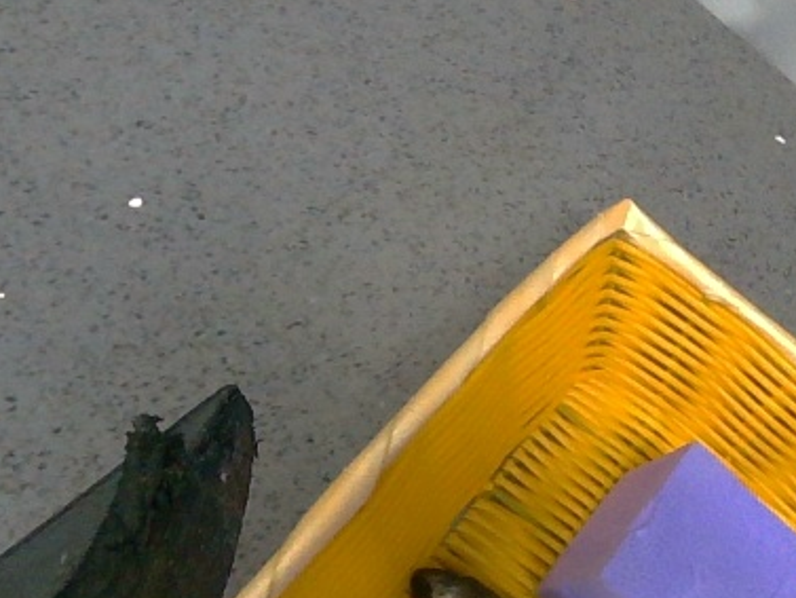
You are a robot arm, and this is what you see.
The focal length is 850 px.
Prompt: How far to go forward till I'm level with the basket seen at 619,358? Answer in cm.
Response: Approximately 19.6 cm.

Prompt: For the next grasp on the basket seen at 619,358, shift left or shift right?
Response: Right.

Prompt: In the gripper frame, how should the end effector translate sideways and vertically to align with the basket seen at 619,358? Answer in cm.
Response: Right 3.1 cm, down 13.6 cm.

